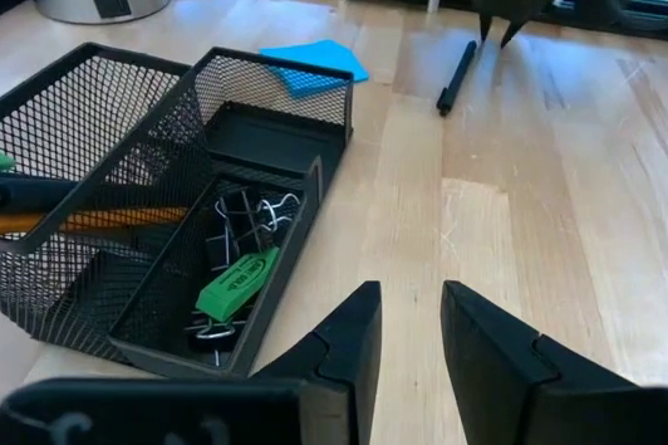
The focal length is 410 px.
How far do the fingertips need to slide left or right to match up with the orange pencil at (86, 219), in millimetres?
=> 105 millimetres to the left.
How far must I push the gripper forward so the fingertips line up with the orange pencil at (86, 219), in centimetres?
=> 3.3 centimetres.
